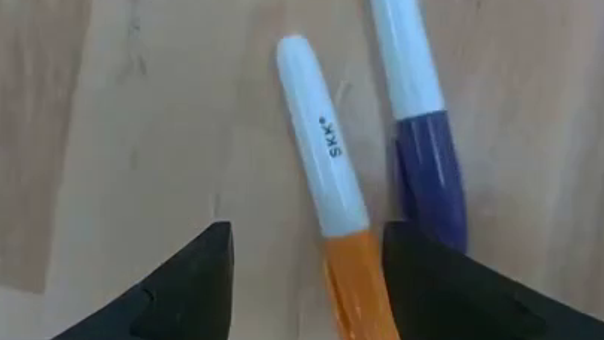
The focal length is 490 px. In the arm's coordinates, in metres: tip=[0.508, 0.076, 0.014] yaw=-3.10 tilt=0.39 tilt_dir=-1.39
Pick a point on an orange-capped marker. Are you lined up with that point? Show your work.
Orange-capped marker: at (354, 261)
Where the gripper would land: (305, 226)
Gap right in the picture ≈ 0.012 m
Gap up in the picture ≈ -0.007 m
Picture right, in the arm's axes = (cos(yaw), sin(yaw)) = (cos(-3.10), sin(-3.10)) = (-0.999, -0.042)
Picture up, in the arm's axes = (-sin(yaw), cos(yaw)) = (0.042, -0.999)
Move = gap right × picture right + gap up × picture up = 0.012 × (-0.999, -0.042) + (-0.007) × (0.042, -0.999) = (-0.012, 0.006) m
New position = tip + move = (0.508, 0.076) + (-0.012, 0.006) = (0.496, 0.082) m
Distance to move = √((-0.012)² + 0.006²) = 0.013 m
Lined up (within 0.02 m)? 0.013 < 0.02, so yes
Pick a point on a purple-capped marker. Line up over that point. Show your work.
Purple-capped marker: at (430, 176)
Where the gripper would land: (305, 226)
Gap right in the picture ≈ 0.030 m
Gap up in the picture ≈ 0.013 m
Picture right, in the arm's axes = (cos(yaw), sin(yaw)) = (cos(-3.10), sin(-3.10)) = (-0.999, -0.042)
Picture up, in the arm's axes = (-sin(yaw), cos(yaw)) = (0.042, -0.999)
Move = gap right × picture right + gap up × picture up = 0.030 × (-0.999, -0.042) + 0.013 × (0.042, -0.999) = (-0.029, -0.014) m
New position = tip + move = (0.508, 0.076) + (-0.029, -0.014) = (0.479, 0.062) m
Distance to move = √((-0.029)² + (-0.014)²) = 0.032 m
Lined up to begin with (within 0.02 m)? 0.032 ≥ 0.02, so no
